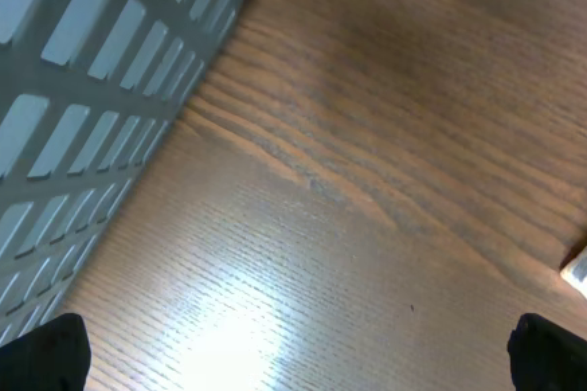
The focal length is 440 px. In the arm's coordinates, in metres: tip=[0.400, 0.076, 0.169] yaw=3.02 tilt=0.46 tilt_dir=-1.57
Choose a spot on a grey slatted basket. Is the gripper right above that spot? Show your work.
Grey slatted basket: at (42, 43)
Going straight down, the gripper lands at: (310, 239)
Offset right in the picture ≈ -0.068 m
Offset up in the picture ≈ 0.071 m
Picture right, in the arm's axes = (cos(yaw), sin(yaw)) = (cos(3.02), sin(3.02)) = (-0.993, 0.121)
Picture up, in the arm's axes = (-sin(yaw), cos(yaw)) = (-0.121, -0.993)
Move = offset right · picture right + offset up · picture up = -0.068 · (-0.993, 0.121) + 0.071 · (-0.121, -0.993) = (0.059, -0.079) m
Goal = tip + move = (0.400, 0.076) + (0.059, -0.079) = (0.459, -0.003) m
Length of the move = √(0.059² + (-0.079)²) = 0.099 m
Lined up (within 0.02 m)? 0.099 ≥ 0.02, so no
